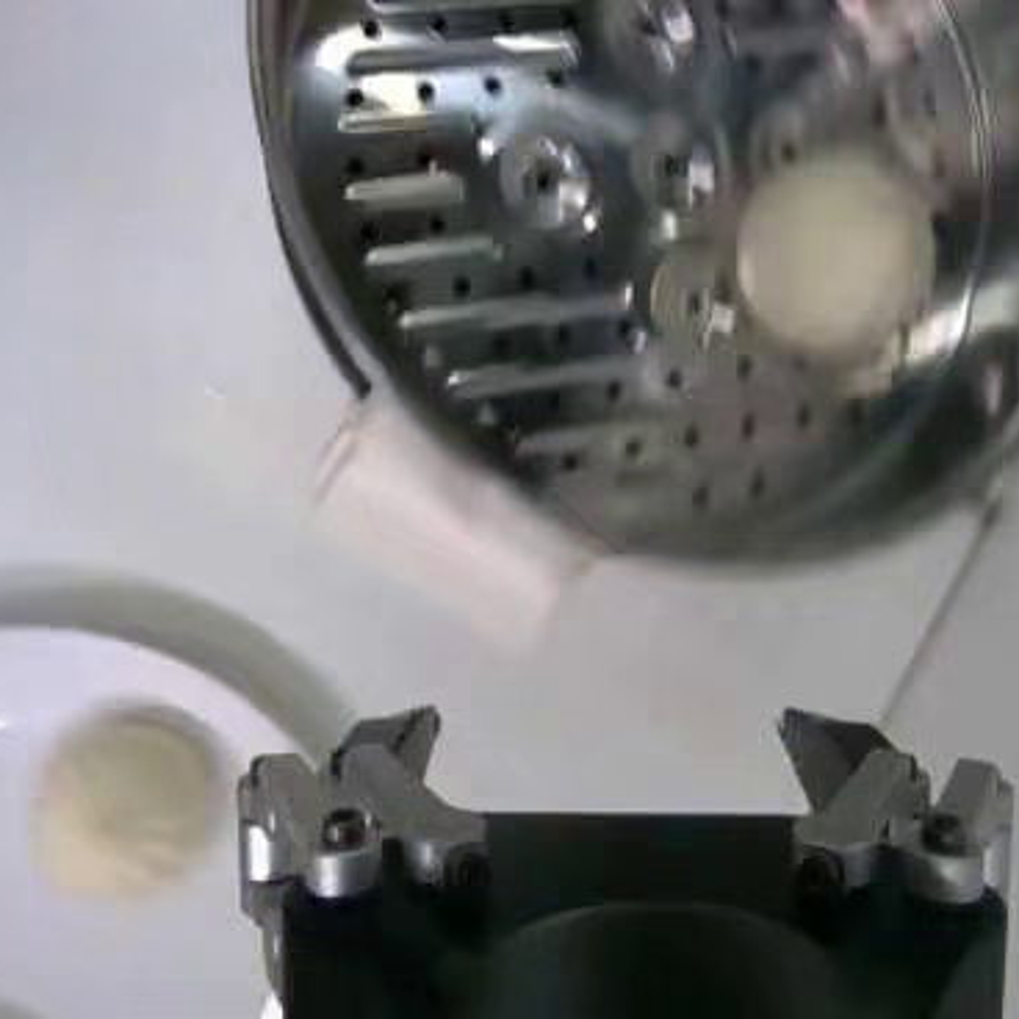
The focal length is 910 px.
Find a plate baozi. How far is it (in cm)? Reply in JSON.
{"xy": [128, 798], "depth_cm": 43.0}
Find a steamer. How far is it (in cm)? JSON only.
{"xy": [508, 253], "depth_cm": 33.0}
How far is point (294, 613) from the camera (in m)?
0.454
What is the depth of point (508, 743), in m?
0.482
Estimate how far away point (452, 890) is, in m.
0.145
